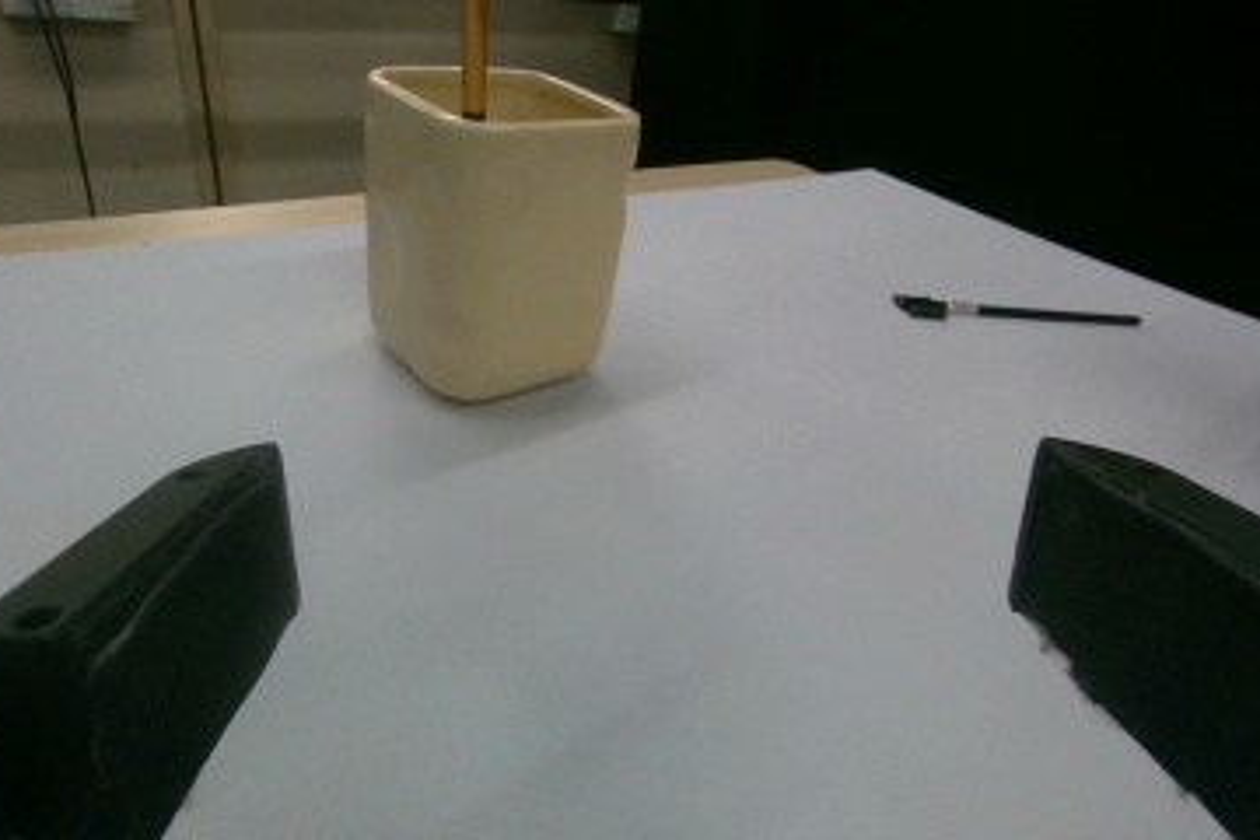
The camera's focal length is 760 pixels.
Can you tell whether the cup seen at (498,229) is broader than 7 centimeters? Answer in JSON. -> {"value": true}
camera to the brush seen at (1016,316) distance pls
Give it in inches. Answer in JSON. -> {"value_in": 17.9}
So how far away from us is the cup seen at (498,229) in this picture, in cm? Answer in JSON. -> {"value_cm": 25.6}
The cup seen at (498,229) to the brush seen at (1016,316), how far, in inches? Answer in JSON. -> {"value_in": 13.8}
